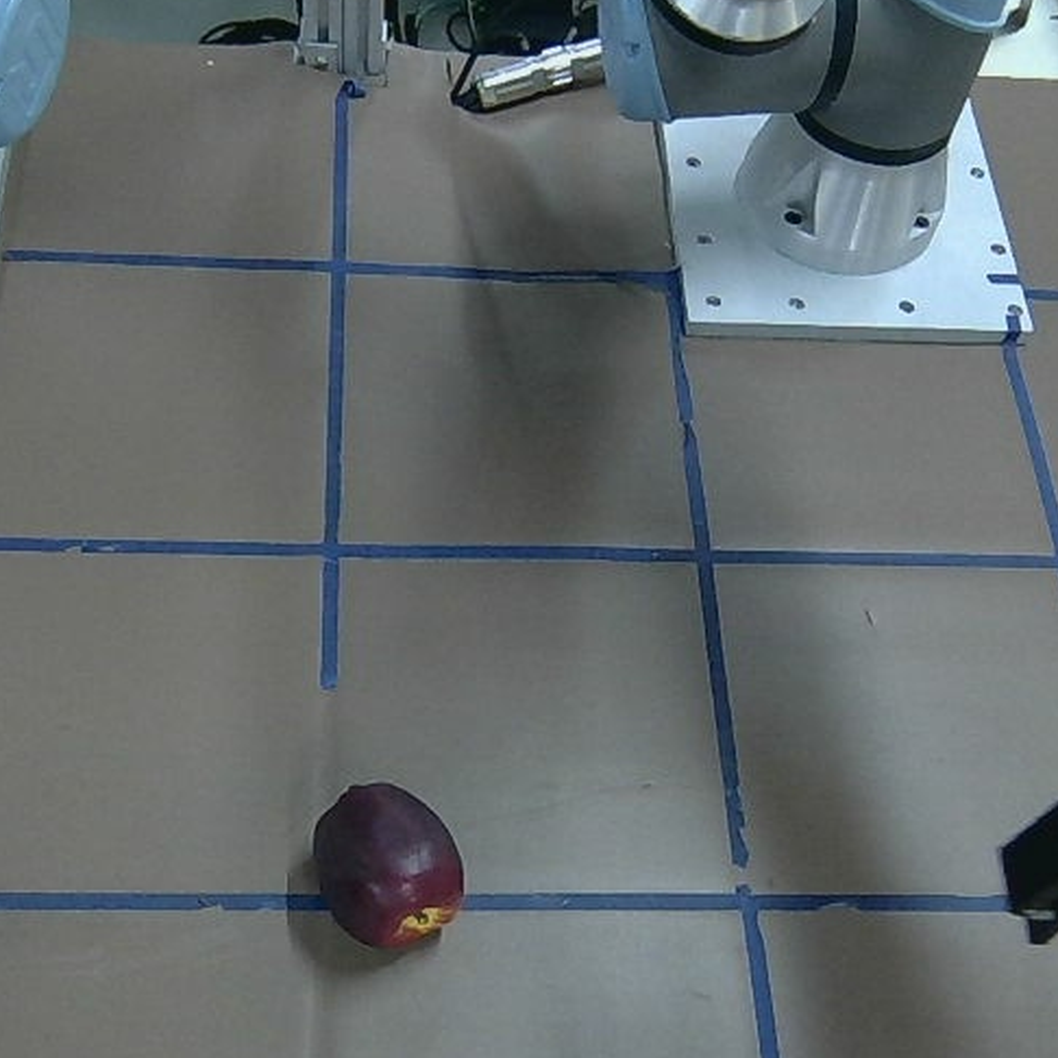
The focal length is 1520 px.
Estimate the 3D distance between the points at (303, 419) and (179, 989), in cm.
40.1
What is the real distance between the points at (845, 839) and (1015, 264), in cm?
49.6
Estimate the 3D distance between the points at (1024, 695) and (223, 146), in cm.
70.0
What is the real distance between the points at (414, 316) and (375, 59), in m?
0.25
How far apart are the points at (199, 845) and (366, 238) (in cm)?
48.7
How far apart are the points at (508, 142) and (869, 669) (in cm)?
49.8
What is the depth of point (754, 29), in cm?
89.2
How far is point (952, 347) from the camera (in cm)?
108.6
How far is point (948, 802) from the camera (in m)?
0.90
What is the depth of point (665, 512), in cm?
99.4
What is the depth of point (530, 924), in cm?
85.1
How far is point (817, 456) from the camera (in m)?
1.03
